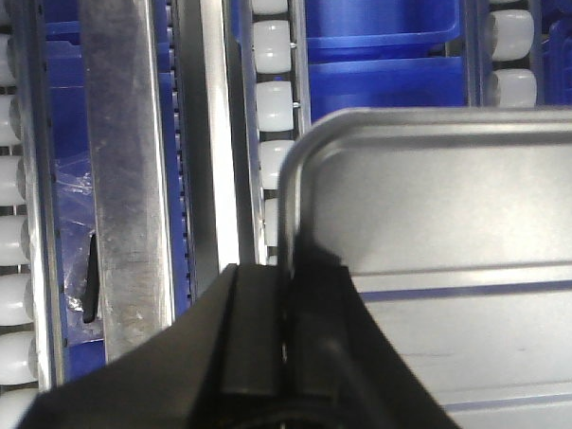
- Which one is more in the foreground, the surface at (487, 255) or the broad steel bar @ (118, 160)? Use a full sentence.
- In the comparison between the surface at (487, 255) and the broad steel bar @ (118, 160), the closer to the camera is the surface at (487, 255).
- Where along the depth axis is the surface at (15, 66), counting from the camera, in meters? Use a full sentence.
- In camera coordinates, the surface at (15, 66) has a depth of 0.272 m.
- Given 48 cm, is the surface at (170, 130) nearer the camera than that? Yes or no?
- Yes.
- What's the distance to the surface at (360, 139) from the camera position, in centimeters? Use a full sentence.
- The distance between the lens and the surface at (360, 139) is 11.4 cm.
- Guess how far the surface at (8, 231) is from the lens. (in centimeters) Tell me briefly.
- The surface at (8, 231) is at a depth of 26.7 cm.
